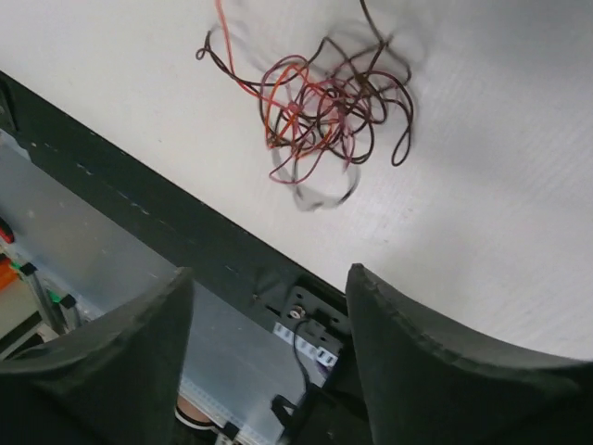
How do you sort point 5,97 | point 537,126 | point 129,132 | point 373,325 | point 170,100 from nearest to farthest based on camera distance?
point 373,325
point 537,126
point 170,100
point 129,132
point 5,97

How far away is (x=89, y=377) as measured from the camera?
6.4 centimetres

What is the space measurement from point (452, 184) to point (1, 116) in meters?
0.542

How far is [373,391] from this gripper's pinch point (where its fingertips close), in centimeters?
5.7

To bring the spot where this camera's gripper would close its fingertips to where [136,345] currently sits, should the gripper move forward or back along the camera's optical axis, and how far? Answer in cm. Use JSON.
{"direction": "back", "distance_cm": 6.3}

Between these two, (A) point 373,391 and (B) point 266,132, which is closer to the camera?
(A) point 373,391

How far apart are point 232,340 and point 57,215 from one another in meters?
0.393

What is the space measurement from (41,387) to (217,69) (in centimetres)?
27.0

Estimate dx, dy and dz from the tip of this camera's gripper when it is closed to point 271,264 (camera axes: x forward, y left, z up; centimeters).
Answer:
(24.1, 1.4, -2.3)

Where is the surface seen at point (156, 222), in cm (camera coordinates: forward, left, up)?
(45.0, 16.3, 0.0)

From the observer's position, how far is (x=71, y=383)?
0.058 meters

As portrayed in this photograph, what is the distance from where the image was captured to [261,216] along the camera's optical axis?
0.355 meters

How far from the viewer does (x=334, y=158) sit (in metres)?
0.282

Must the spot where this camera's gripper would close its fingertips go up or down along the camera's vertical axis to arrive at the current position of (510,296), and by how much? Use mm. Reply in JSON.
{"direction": "down", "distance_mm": 32}

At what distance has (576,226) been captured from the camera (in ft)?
0.761

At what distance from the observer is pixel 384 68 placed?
9.03 inches

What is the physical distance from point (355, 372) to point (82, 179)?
0.391m

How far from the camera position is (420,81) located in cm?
22.5

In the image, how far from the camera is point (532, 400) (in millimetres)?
48

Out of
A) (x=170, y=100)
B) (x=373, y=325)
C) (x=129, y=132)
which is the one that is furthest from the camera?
(x=129, y=132)

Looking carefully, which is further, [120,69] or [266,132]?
[120,69]

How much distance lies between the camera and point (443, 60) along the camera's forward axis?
214 mm

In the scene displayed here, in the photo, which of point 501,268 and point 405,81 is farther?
point 501,268

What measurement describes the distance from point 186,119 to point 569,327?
319 millimetres

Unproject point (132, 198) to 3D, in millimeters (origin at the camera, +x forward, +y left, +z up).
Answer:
(445, 190, 28)

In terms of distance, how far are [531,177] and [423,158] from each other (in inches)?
2.30

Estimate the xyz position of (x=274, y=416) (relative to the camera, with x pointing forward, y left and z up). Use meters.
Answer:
(0.346, 0.020, -0.169)
